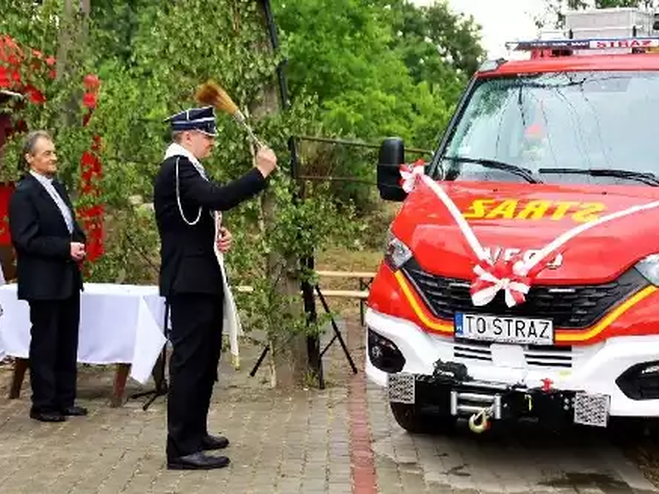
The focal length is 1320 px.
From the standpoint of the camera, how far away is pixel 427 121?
1290 inches

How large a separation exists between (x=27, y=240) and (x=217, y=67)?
185 cm

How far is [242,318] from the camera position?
32.7 ft

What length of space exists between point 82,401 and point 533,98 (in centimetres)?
405

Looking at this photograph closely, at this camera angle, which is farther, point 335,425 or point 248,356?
point 248,356

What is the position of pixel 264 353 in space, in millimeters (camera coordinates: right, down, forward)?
(-500, 821, 10241)

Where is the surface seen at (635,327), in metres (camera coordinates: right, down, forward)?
(1.53, 0.40, 6.56)

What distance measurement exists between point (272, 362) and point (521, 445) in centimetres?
265

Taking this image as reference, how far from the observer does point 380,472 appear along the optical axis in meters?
7.46

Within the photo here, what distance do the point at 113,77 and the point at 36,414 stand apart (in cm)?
283

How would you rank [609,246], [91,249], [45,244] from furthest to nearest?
[91,249], [45,244], [609,246]

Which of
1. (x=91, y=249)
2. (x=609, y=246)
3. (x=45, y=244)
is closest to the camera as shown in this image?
(x=609, y=246)

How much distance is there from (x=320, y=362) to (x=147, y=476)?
3.08 metres

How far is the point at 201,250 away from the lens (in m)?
7.35

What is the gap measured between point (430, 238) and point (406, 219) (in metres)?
0.35

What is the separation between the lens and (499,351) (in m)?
6.86

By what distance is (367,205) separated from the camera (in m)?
24.7

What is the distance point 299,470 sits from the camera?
24.6 ft

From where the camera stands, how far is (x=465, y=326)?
273 inches

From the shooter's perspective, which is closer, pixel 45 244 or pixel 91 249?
pixel 45 244

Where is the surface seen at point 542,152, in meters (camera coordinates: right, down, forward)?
(1.27, -0.56, 7.83)

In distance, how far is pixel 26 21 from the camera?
10302mm

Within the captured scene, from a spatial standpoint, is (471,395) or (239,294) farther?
(239,294)
